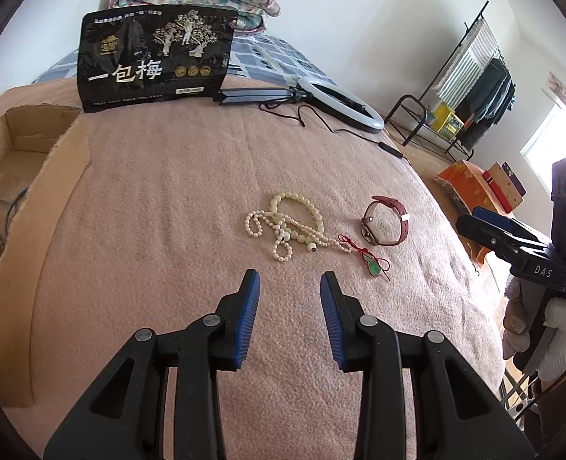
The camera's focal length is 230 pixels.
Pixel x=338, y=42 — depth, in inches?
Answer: ~47.5 in
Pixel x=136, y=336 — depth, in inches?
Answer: ~2.6 in
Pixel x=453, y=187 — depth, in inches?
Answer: ~51.6 in
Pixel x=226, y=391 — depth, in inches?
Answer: ~4.9 in
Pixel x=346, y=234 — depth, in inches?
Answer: ~9.8 in
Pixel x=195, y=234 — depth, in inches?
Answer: ~7.2 in
